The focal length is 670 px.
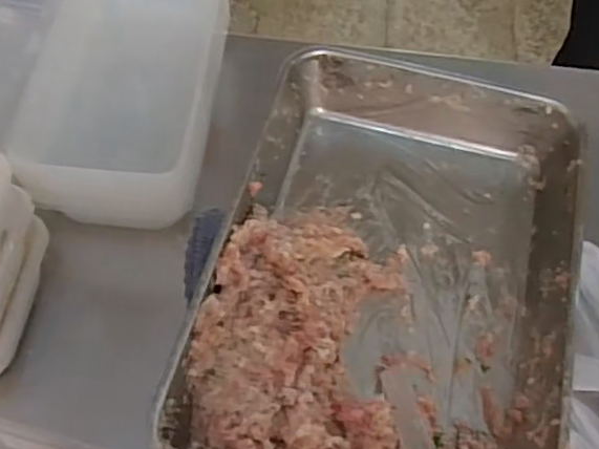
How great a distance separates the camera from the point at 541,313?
65.8cm

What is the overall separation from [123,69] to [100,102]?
6.2 centimetres

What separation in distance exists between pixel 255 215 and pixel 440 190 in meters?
0.230

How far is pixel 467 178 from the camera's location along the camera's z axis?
78.1cm

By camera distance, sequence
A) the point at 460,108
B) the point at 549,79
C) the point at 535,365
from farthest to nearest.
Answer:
the point at 549,79 → the point at 460,108 → the point at 535,365

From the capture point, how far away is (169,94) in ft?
2.605

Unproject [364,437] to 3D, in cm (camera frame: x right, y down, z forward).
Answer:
(5.7, 18.5, 57.9)

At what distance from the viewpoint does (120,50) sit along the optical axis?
797 millimetres

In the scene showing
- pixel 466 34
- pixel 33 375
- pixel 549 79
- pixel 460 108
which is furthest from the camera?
pixel 466 34

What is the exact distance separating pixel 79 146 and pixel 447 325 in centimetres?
41.5

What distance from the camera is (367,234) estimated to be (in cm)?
73.9

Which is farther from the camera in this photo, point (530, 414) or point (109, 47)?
point (109, 47)

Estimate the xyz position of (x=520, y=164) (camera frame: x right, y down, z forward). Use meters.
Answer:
(0.263, -0.071, 0.789)

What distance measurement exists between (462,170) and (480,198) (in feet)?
0.132

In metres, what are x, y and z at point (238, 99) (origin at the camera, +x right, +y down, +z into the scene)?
(-0.079, -0.164, 0.888)

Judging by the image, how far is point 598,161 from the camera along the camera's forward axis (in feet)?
3.297

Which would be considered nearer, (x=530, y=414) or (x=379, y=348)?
(x=530, y=414)

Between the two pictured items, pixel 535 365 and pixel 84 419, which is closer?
pixel 535 365

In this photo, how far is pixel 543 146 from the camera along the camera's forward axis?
763mm

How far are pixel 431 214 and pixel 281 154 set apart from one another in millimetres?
181

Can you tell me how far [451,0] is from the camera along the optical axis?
2341mm

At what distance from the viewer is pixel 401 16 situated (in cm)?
233.3

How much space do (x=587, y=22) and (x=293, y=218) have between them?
3.558ft
